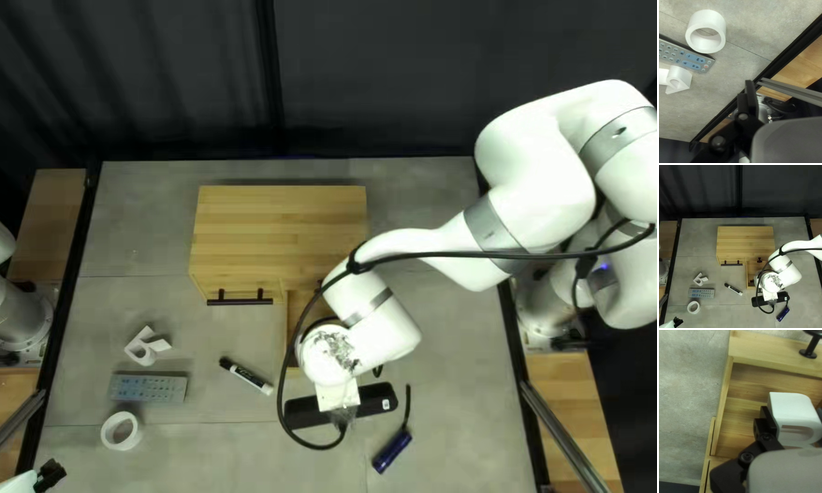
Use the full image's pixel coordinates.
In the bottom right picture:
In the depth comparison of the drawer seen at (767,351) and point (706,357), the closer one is the drawer seen at (767,351).
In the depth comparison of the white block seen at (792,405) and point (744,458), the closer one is point (744,458).
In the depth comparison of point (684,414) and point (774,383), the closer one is point (774,383).
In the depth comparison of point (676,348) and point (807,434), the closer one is point (807,434).
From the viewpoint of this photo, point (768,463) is 0.076 meters away.
